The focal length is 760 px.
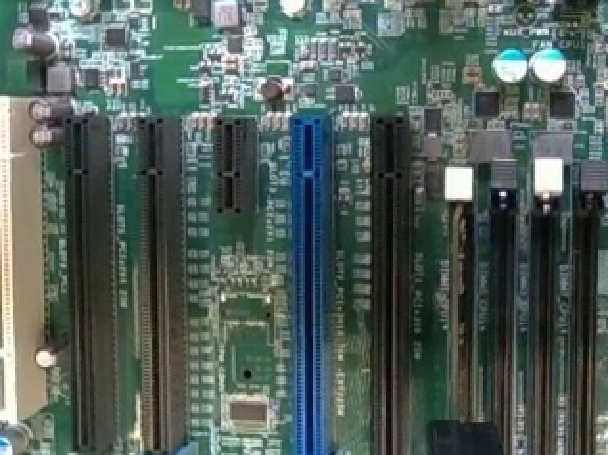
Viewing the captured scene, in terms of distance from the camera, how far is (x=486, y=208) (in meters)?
0.19

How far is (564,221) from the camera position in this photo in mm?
185

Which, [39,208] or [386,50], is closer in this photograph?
[386,50]

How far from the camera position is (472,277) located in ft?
0.63

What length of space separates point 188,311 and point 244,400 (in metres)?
0.03

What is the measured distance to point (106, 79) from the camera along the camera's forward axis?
211 mm

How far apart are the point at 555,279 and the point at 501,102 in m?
0.05

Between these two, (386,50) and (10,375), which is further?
(10,375)

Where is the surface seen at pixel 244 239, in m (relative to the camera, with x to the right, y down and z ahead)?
(-0.015, 0.003, 0.207)

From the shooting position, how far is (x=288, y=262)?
20.5 centimetres

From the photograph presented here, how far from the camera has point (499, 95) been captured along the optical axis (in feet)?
0.61

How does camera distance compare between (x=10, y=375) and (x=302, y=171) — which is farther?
(x=10, y=375)

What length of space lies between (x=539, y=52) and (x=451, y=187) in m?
0.04

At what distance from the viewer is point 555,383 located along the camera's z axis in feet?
0.62

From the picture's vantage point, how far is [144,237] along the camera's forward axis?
0.20m

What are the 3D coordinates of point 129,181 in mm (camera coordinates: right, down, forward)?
(-47, -13, 213)

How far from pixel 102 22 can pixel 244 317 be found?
89 mm

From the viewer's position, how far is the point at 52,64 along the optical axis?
213 millimetres

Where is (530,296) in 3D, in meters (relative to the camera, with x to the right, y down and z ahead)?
(0.057, 0.017, 0.187)

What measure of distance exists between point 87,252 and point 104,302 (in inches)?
0.62
